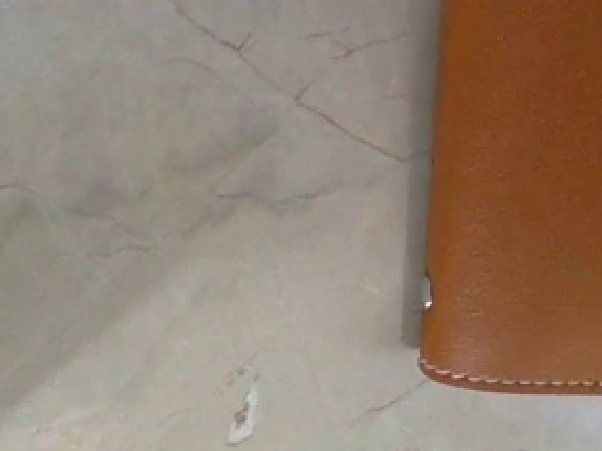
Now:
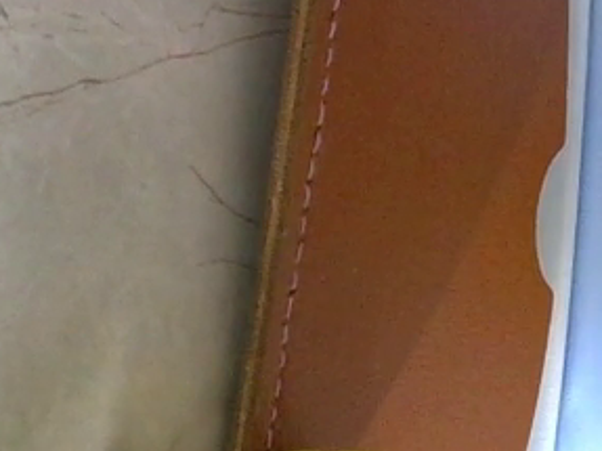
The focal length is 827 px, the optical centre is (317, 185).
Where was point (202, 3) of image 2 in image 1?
out of view
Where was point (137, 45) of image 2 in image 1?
out of view
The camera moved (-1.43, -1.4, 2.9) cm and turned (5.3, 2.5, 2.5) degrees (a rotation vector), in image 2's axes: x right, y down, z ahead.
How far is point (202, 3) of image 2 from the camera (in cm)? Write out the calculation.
In image 1: out of view, so can't triangulate
Depth ≈ 8.4 cm
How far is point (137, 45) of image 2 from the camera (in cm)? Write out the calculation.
In image 1: out of view, so can't triangulate
Depth ≈ 7.9 cm
